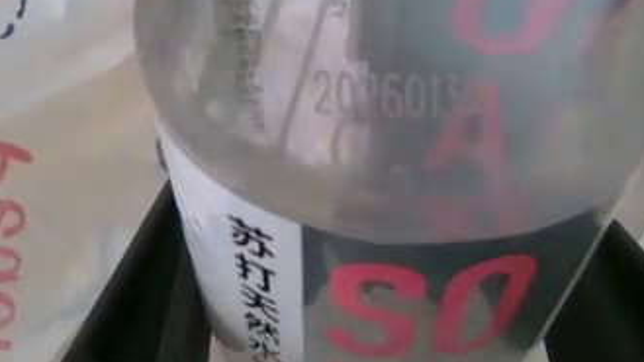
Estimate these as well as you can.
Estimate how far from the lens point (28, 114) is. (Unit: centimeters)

about 16.0 centimeters

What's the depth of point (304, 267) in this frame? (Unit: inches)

about 2.7 inches

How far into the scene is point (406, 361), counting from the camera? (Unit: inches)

about 3.1 inches

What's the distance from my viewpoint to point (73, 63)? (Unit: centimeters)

about 16.1 centimeters

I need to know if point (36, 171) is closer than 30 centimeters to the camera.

yes

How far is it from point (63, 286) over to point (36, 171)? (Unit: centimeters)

about 3.3 centimeters

